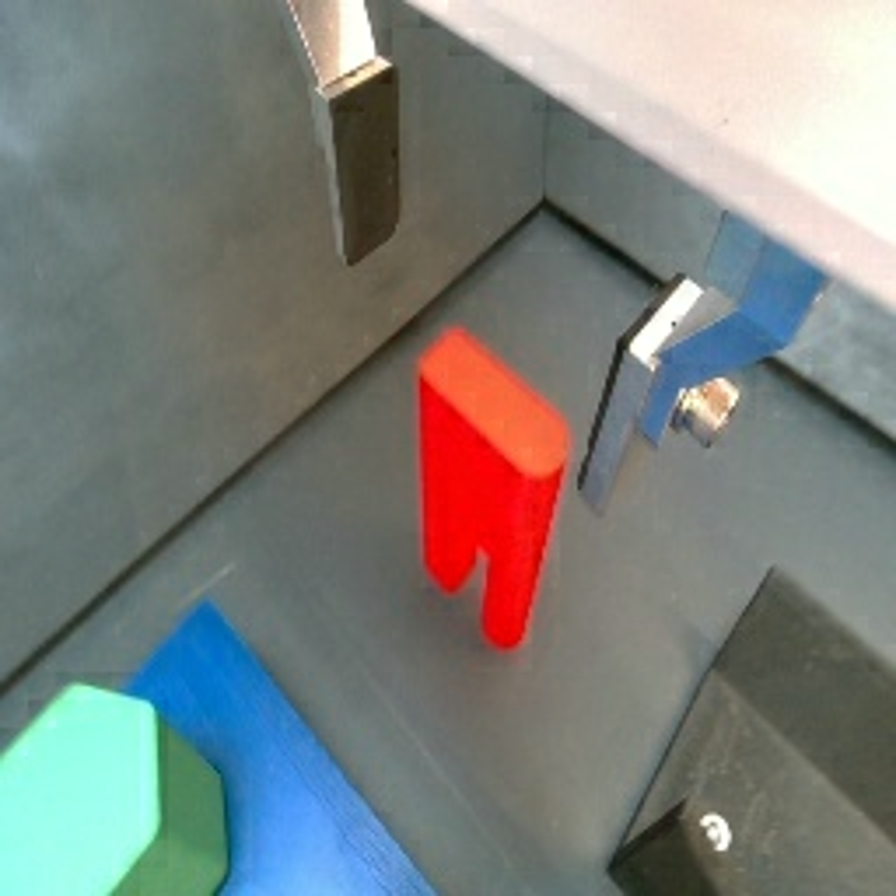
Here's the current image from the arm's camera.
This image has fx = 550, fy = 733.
- Holding the camera still, in which sideways direction must the matte blue board at pixel (295, 827) be moved to be centred in the image?
= right
- If the robot picked up the matte blue board at pixel (295, 827), would it need to carry it left or right to reach the red peg?
= right
- To reach the matte blue board at pixel (295, 827), which vertical direction in the picture must the red peg travel?
= down
